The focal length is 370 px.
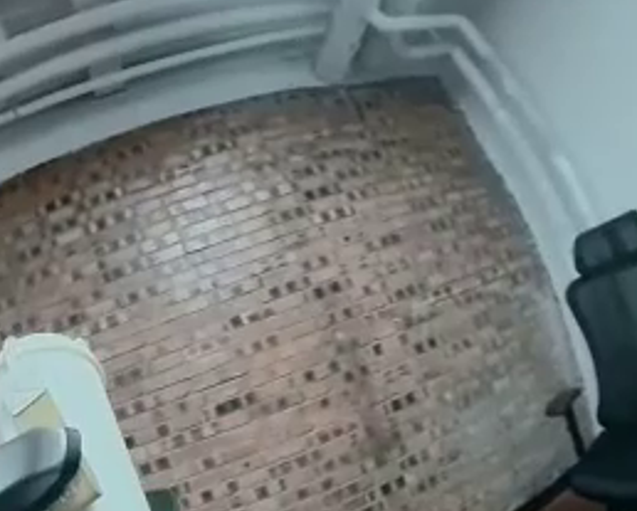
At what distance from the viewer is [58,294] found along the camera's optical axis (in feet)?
3.924

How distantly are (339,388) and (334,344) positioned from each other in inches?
6.69

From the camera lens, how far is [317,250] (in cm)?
162.2

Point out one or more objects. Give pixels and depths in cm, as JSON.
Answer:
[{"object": "cup", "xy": [90, 480], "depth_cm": 10.5}]

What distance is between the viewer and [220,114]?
1.774 meters

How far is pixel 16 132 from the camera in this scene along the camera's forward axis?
4.613ft

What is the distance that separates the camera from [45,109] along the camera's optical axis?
149.6cm

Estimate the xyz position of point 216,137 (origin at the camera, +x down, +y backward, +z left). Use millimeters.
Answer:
(-539, -1710, 413)

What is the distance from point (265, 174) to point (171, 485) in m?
1.323

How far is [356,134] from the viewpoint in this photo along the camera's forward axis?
6.436 ft

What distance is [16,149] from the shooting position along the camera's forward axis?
137.5 centimetres

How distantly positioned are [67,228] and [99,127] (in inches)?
20.47

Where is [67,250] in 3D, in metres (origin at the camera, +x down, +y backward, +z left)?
(-0.082, -1.282, 0.943)

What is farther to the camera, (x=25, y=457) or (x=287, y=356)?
(x=287, y=356)

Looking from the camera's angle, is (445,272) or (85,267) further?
(445,272)

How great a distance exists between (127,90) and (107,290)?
100.7 cm

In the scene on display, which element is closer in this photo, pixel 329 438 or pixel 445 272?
pixel 329 438

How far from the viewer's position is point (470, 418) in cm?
158.3
